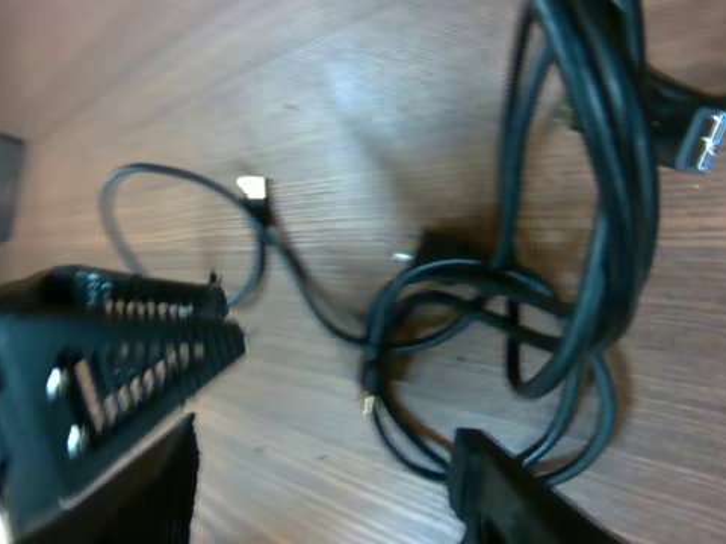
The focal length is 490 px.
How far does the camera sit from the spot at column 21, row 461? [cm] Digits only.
14.2

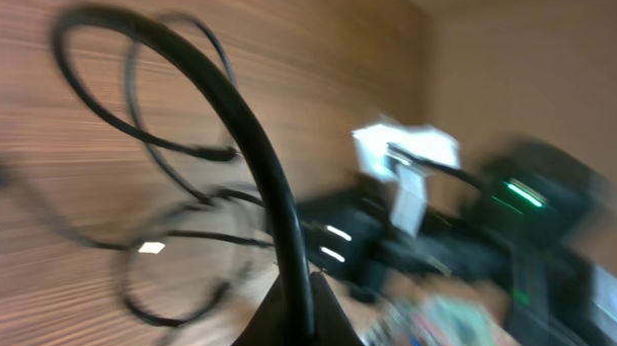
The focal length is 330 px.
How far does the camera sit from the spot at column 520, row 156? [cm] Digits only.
21.4

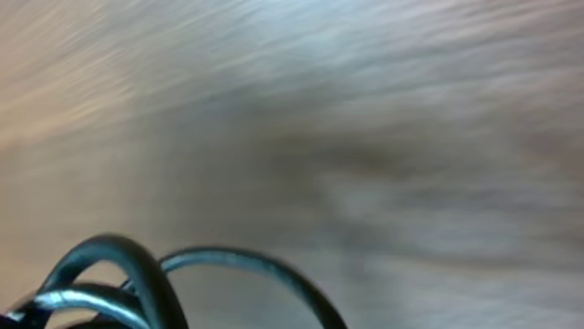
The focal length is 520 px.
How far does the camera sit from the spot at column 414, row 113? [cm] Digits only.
19.9

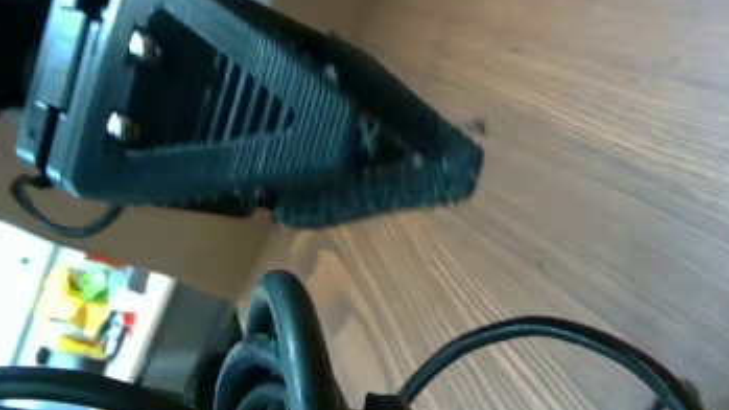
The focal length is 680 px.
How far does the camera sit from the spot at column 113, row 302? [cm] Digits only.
230.3

